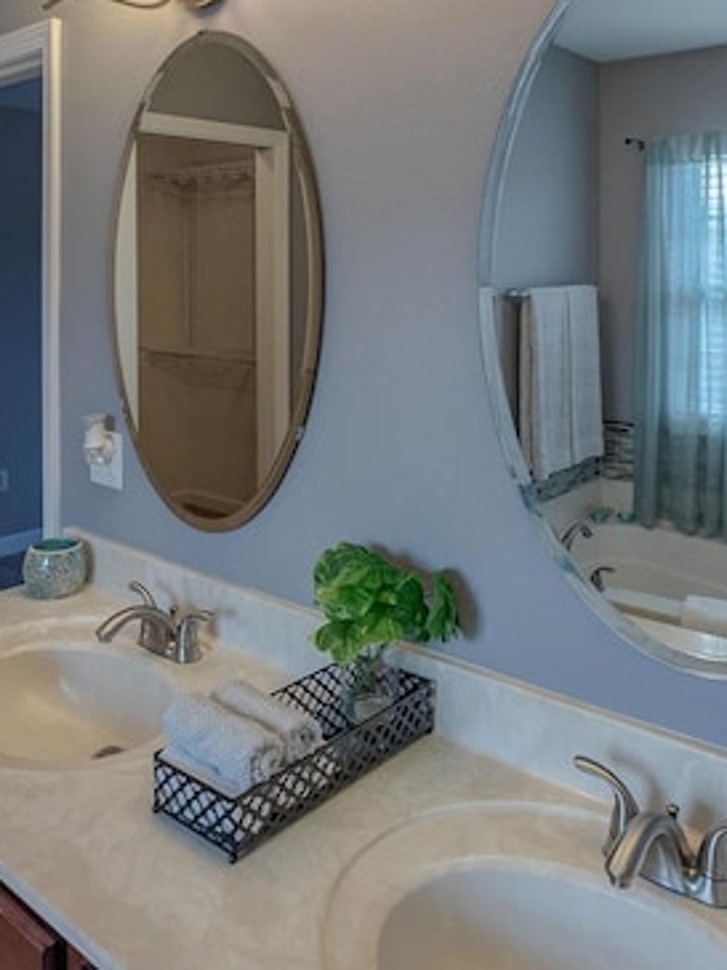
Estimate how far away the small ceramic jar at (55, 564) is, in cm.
184.7
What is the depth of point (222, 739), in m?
1.076
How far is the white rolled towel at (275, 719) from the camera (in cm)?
114.8
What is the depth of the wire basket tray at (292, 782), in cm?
112.8
